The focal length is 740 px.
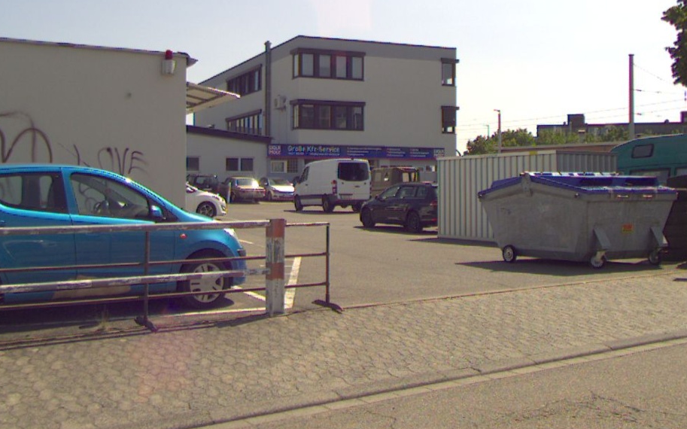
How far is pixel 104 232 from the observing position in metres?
7.05

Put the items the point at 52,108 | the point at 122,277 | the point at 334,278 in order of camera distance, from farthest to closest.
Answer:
the point at 52,108 > the point at 334,278 > the point at 122,277

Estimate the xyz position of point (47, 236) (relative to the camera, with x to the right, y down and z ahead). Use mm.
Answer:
(-2763, 205, 6739)

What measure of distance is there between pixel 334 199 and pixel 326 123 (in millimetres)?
18793

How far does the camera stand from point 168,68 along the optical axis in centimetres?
1164

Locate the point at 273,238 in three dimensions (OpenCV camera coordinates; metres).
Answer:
(-0.72, 0.23, 7.46)

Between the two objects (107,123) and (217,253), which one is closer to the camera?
(217,253)

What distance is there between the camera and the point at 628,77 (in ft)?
160

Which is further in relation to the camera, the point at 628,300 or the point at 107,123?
the point at 107,123

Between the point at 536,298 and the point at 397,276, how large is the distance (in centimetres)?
209

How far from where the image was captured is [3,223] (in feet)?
19.5

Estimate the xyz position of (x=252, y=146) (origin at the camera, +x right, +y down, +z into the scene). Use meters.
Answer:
(-6.21, -4.45, 49.64)

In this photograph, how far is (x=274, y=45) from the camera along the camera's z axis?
5426 centimetres

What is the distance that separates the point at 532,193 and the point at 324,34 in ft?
135

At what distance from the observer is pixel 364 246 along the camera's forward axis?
15.1 metres

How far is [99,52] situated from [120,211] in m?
4.95

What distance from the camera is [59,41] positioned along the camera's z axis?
11.0 meters

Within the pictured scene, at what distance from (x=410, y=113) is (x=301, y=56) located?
9.34 m

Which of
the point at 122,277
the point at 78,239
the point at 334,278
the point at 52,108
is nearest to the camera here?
the point at 122,277

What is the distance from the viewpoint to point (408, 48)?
179 ft

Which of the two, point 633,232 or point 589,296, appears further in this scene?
point 633,232

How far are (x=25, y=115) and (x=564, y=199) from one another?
8.37 metres

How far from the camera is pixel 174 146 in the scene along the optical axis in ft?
39.1
